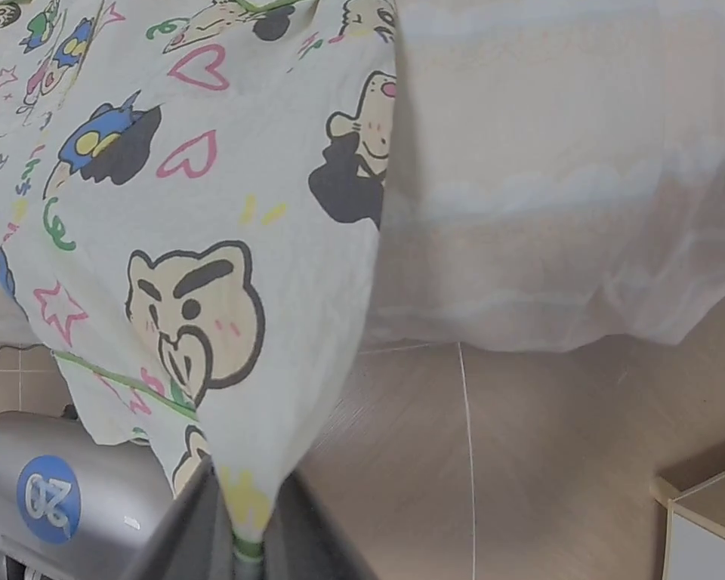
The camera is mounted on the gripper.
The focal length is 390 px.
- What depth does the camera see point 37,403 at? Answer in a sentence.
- Seen from the camera, point 37,403 lies at a depth of 56.5 centimetres.
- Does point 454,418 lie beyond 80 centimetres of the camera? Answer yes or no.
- no
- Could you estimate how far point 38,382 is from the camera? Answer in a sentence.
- Point 38,382 lies at roughly 57.1 centimetres from the camera.
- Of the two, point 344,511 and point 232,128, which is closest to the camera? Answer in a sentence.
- In the depth comparison of point 344,511 and point 232,128, the closer one is point 232,128.
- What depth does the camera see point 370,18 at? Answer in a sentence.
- The range from the camera to point 370,18 is 12.4 centimetres.
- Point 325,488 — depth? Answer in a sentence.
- Point 325,488 is at a depth of 53.4 centimetres.
